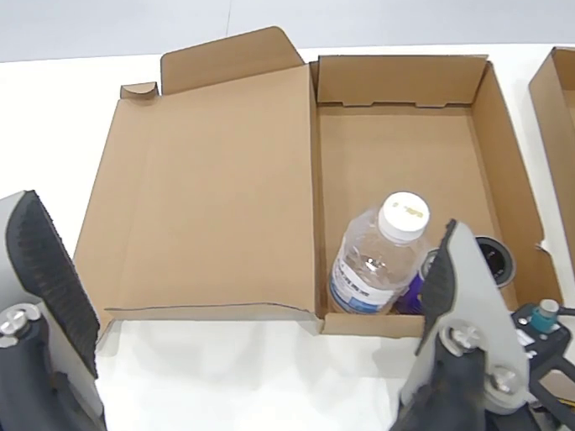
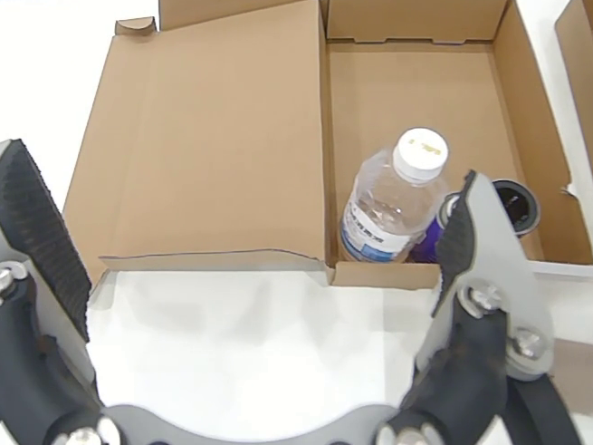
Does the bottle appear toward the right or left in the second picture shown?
right
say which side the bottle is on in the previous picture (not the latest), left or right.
right
